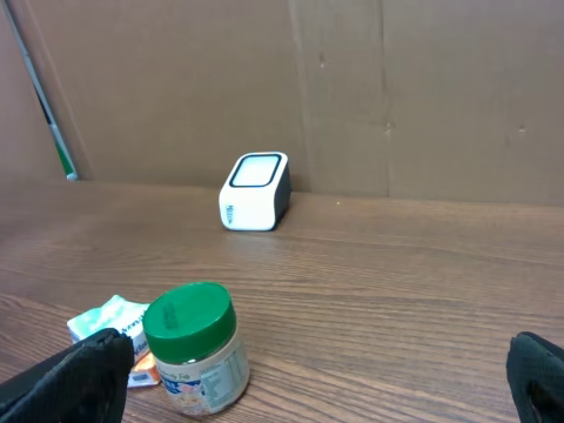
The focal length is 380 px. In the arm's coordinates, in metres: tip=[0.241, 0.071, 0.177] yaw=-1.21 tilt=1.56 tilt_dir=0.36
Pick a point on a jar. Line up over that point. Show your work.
Jar: at (190, 324)
Spot straight below the gripper: below the picture
Offset right in the picture: about -0.106 m
Offset up in the picture: about 0.137 m
Picture right, in the arm's axes = (cos(yaw), sin(yaw)) = (cos(-1.21), sin(-1.21)) = (0.353, -0.936)
Picture up, in the arm's axes = (-sin(yaw), cos(yaw)) = (0.936, 0.353)
Move = offset right * picture right + offset up * picture up = -0.106 * (0.353, -0.936) + 0.137 * (0.936, 0.353) = (0.091, 0.148) m
Goal = tip + move = (0.241, 0.071) + (0.091, 0.148) = (0.332, 0.219) m
Length of the move = sqrt(0.091^2 + 0.148^2) = 0.174 m
Lined up before the move (within 0.02 m)? 0.174 >= 0.02, so no
